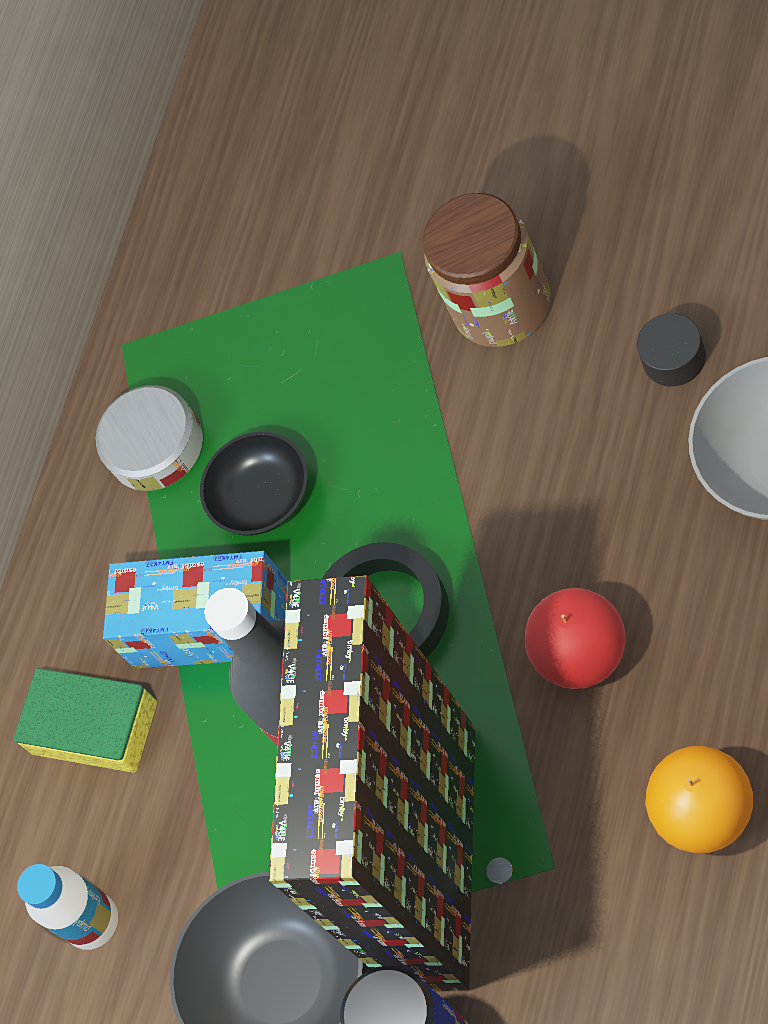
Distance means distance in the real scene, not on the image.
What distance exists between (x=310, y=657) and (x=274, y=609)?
1.074 ft

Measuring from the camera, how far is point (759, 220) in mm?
1872

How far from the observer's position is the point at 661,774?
5.361 feet

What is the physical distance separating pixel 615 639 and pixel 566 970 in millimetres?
243

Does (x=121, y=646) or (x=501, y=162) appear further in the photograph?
(x=501, y=162)

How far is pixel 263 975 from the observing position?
1.714 meters

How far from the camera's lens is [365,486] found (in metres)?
1.867

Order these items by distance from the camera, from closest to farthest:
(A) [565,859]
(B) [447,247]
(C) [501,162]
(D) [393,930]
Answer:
(D) [393,930]
(A) [565,859]
(B) [447,247]
(C) [501,162]

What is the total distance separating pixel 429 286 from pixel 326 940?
55.9cm

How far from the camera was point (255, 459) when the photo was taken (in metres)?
1.897

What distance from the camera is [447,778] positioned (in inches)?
65.24

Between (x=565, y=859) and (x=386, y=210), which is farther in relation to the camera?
(x=386, y=210)

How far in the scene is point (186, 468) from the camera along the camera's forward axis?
190.8 centimetres

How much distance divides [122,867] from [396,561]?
12.54 inches

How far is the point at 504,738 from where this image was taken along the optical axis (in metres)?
1.744

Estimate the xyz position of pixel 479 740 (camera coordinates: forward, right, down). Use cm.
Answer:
(174.9, 7.2, 17.3)

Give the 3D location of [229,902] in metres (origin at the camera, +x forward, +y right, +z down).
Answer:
(1.718, -0.115, 0.291)
